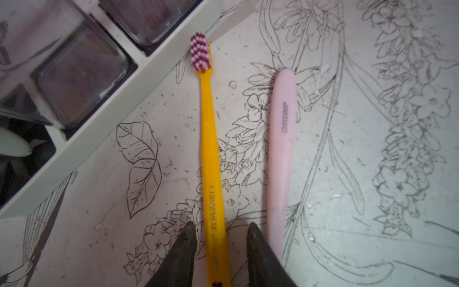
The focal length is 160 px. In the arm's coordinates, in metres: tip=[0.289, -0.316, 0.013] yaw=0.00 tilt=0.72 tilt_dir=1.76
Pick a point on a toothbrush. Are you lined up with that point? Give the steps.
Toothbrush: pixel (282, 116)
Going straight down, the gripper lands at: (222, 231)
Gap right in the picture ≈ 0.039 m
Gap up in the picture ≈ 0.064 m
Picture right, in the arm's axes = (cos(yaw), sin(yaw)) = (cos(0.00), sin(0.00)) = (1.000, 0.000)
Picture up, in the arm's axes = (-sin(yaw), cos(yaw)) = (0.000, 1.000)
Move = gap right × picture right + gap up × picture up = 0.039 × (1.000, 0.000) + 0.064 × (0.000, 1.000) = (0.039, 0.064) m
Target = tip + move = (0.289, -0.316) + (0.039, 0.064) = (0.328, -0.252) m
Length of the move = √(0.039² + 0.064²) = 0.075 m
Lined up (within 0.02 m)? 0.075 ≥ 0.02, so no
